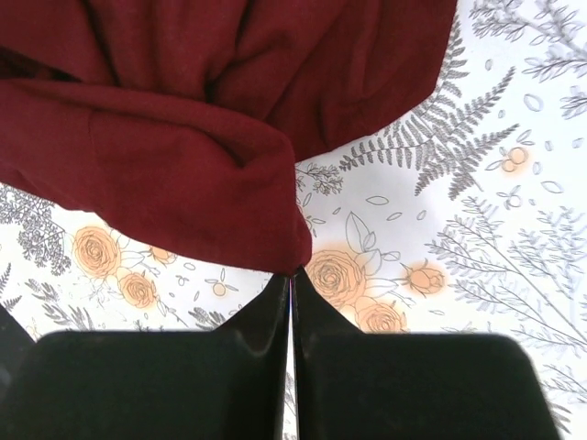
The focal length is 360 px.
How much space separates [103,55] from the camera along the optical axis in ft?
0.50

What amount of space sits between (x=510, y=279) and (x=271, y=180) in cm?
14.9

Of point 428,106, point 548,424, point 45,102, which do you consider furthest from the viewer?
point 428,106

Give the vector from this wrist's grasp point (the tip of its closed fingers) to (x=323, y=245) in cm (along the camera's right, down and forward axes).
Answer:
(1.9, -0.6, 7.3)

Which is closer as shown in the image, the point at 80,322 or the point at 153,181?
the point at 153,181

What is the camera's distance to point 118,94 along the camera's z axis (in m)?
0.15

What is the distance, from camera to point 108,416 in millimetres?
30

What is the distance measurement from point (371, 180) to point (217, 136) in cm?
9.4

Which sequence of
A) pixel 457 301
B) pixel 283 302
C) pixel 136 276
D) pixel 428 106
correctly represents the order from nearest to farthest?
pixel 283 302
pixel 428 106
pixel 457 301
pixel 136 276

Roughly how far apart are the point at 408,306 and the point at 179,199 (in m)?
0.15

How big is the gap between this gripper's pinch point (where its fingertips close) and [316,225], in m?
0.07

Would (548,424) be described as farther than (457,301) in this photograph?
No

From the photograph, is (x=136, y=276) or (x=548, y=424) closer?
(x=548, y=424)

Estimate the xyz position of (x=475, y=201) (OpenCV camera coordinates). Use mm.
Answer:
(100, -13, 198)

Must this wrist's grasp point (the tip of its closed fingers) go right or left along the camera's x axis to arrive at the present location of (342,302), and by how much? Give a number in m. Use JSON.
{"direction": "right", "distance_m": 0.032}

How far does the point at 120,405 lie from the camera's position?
1.19 inches

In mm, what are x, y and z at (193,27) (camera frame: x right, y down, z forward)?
(-40, -77, 141)

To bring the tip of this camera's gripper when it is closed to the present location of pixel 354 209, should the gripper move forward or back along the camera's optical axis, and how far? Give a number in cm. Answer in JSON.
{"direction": "forward", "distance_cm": 6.4}

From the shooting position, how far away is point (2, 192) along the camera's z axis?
0.27 meters

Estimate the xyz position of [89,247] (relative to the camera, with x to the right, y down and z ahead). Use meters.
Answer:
(-0.149, 0.017, 0.262)

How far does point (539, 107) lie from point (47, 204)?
1.047 feet

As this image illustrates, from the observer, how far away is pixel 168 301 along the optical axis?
25.7 cm

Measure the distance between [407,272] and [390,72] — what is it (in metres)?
0.11

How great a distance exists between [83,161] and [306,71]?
111 mm

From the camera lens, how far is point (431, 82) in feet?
0.60

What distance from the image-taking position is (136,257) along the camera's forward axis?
0.835 feet

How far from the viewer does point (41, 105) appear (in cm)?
15.2
